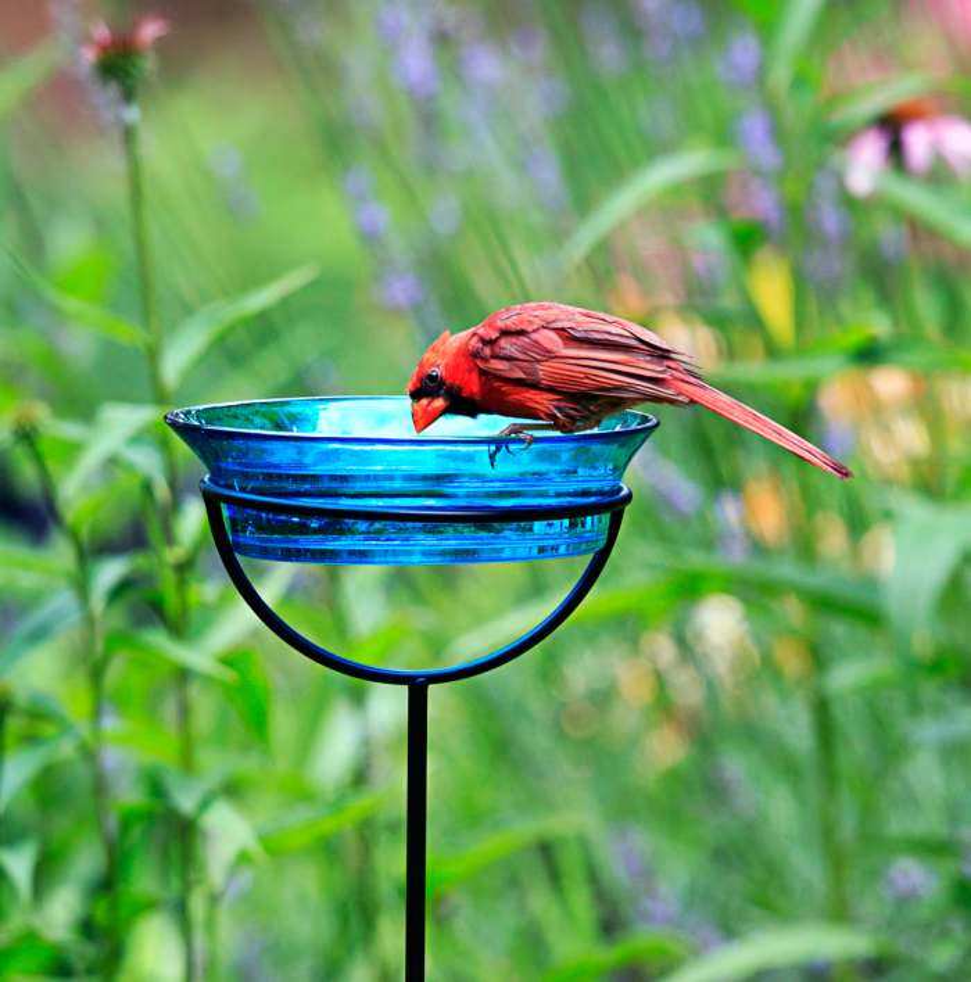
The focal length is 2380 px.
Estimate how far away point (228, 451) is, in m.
0.983
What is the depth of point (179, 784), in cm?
118.9
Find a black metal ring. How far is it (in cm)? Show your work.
Location: (425, 511)
Endpoints: (200, 490), (624, 506)
Size in pixels = √((624 - 200)² + (506 - 490)²) = 424 px
Physical size ≈ 17.4 cm
Distance = focal length × physical size / size in pixels = 2380 × 17.4 / 424 = 97.7 cm
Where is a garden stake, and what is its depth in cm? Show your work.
Location: (412, 677)
Endpoints: (404, 511), (420, 981)
Size in pixels = √((420 - 404)² + (981 - 511)²) = 470 px
Physical size ≈ 20.6 cm
Distance = focal length × physical size / size in pixels = 2380 × 20.6 / 470 = 104.3 cm
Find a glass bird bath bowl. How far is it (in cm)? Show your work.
Location: (404, 480)
Endpoints: (171, 426), (616, 493)
Size in pixels = √((616 - 171)² + (493 - 426)²) = 450 px
Physical size ≈ 18.6 cm
Distance = focal length × physical size / size in pixels = 2380 × 18.6 / 450 = 98.4 cm
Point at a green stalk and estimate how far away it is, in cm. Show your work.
Location: (95, 701)
Endpoints: (28, 430), (115, 971)
Size in pixels = √((115 - 28)² + (971 - 430)²) = 548 px
Physical size ≈ 27.2 cm
Distance = focal length × physical size / size in pixels = 2380 × 27.2 / 548 = 118.1 cm
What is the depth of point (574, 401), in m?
1.061
